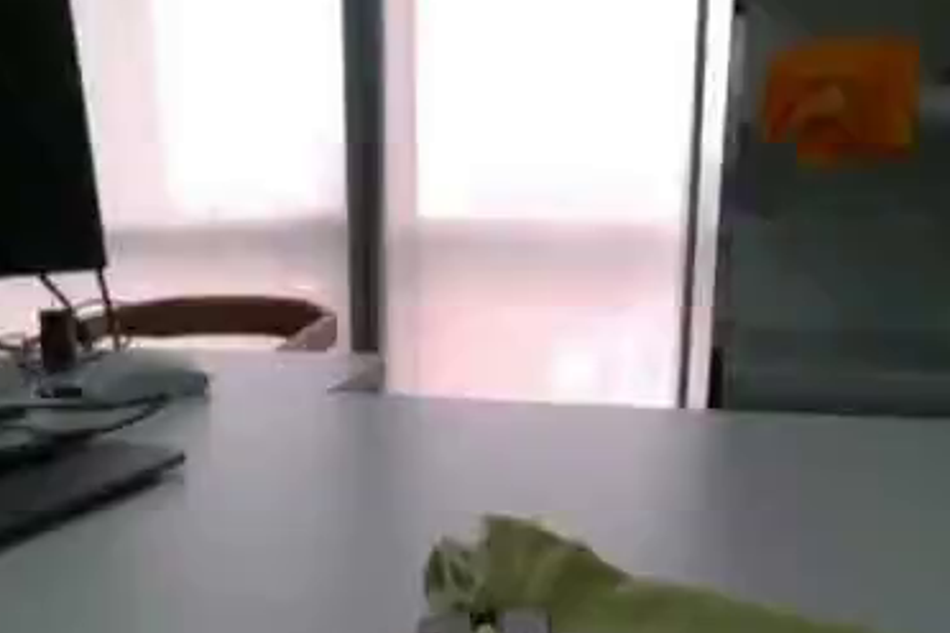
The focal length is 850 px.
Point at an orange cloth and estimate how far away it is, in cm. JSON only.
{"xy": [841, 93], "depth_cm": 105.2}
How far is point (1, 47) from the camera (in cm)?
86.3
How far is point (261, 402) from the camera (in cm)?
68.9
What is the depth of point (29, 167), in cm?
89.7
